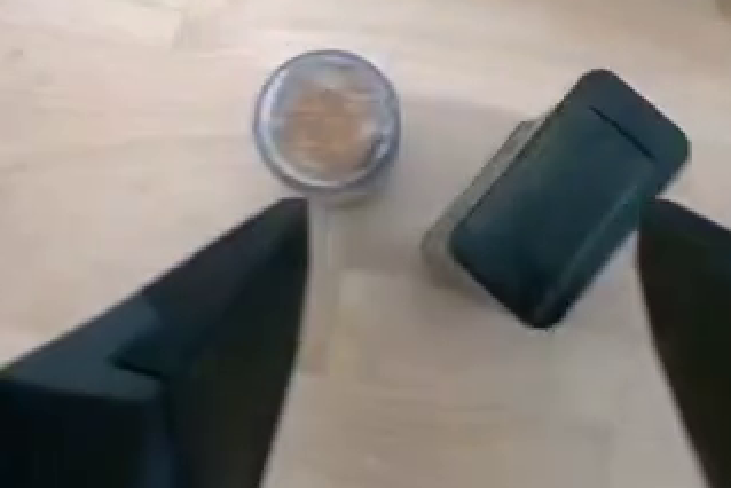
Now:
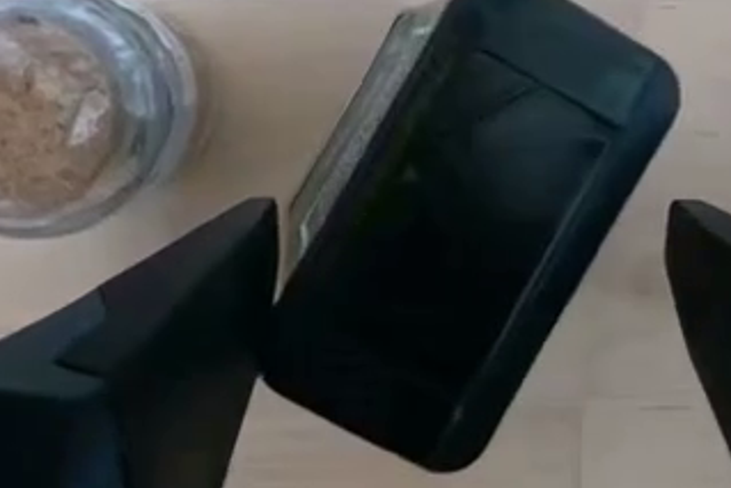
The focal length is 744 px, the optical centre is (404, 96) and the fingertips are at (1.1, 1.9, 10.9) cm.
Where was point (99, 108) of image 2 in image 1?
[373, 122]
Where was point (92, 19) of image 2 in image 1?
[375, 76]
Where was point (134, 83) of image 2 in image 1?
[385, 115]
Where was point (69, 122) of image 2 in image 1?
[358, 126]
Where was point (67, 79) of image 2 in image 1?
[359, 103]
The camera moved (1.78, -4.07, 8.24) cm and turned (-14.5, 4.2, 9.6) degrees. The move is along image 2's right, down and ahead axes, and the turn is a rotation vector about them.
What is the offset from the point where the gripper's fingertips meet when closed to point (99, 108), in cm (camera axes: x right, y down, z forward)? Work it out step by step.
In image 1: (373, 122)
Lens distortion: small
Corrected for the turn = (373, 122) rotated by (14.5, -4.2, -9.6) degrees = (306, -59)
Disparity in x = 306 - 99 = 207 px
Pixels from centre = 306 - 404 = -98 px
Depth = (focal length × move right - pixels from centre × move ahead) / disparity = (744 × 1.78 - (-98) × 8.24) / 207 = (1324.32 - (-807.52)) / 207 = 2131.84 / 207 = 10.3 cm
Right of the camera = (x - centre x) × depth / focal length = (99 - 404) × 10.3 / 744 = -4.2 cm
Down from the camera = (y - centre y) × depth / focal length = (108 - 96) × 10.3 / 744 = 0.2 cm
Offset = (right, down, depth) - fingertips = (-4.2, 0.2, 10.3) - (1.1, 1.9, 10.9) = (-5.3, -1.7, -0.6) cm
Between the fingers? no
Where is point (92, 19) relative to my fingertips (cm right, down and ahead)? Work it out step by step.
In image 1: (375, 76)
Lens distortion: small
Corrected for the turn = (375, 76) rotated by (14.5, -4.2, -9.6) degrees = (299, -108)
Disparity in x = 299 - 92 = 207 px
Pixels from centre = 299 - 404 = -105 px
Depth = (focal length × move right - pixels from centre × move ahead) / disparity = (744 × 1.78 - (-105) × 8.24) / 207 = (1324.32 - (-865.2)) / 207 = 2189.52 / 207 = 10.6 cm
Right of the camera = (x - centre x) × depth / focal length = (92 - 404) × 10.6 / 744 = -4.4 cm
Down from the camera = (y - centre y) × depth / focal length = (19 - 96) × 10.6 / 744 = -1.1 cm
Offset = (right, down, depth) - fingertips = (-4.4, -1.1, 10.6) - (1.1, 1.9, 10.9) = (-5.5, -3.0, -0.3) cm
Between the fingers? no
